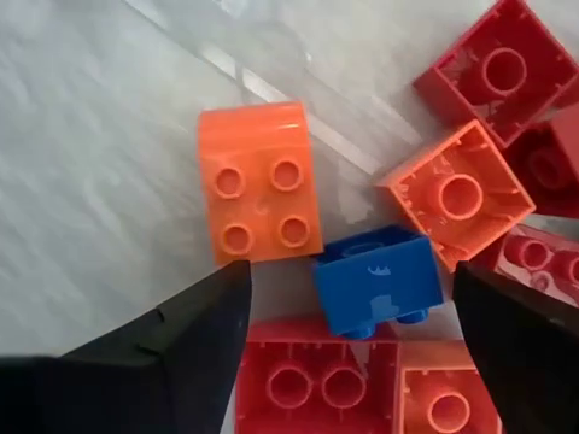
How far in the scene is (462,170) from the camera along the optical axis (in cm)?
11.2

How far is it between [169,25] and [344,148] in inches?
2.75

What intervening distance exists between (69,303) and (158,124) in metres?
0.067

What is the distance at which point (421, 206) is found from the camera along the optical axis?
11.2 centimetres

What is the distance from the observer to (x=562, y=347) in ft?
0.209

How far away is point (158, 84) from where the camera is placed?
131 mm

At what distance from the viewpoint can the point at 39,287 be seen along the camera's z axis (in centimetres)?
13.5

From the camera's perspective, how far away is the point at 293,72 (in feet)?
0.427

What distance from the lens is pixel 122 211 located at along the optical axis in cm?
13.3

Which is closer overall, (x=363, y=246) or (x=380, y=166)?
(x=363, y=246)

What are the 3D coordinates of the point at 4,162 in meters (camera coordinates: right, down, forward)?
(-0.093, -0.018, 0.133)

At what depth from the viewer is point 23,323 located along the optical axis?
0.447 ft

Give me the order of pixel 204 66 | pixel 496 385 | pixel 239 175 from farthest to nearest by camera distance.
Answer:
1. pixel 204 66
2. pixel 239 175
3. pixel 496 385

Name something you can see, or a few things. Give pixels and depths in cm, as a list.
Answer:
- blue block (378,281): 10.3 cm

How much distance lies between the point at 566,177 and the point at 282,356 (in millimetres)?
98

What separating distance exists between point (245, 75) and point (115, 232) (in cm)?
6.8

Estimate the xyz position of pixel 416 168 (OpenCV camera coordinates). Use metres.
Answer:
(0.036, -0.014, 0.108)

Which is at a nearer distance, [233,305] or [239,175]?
[233,305]
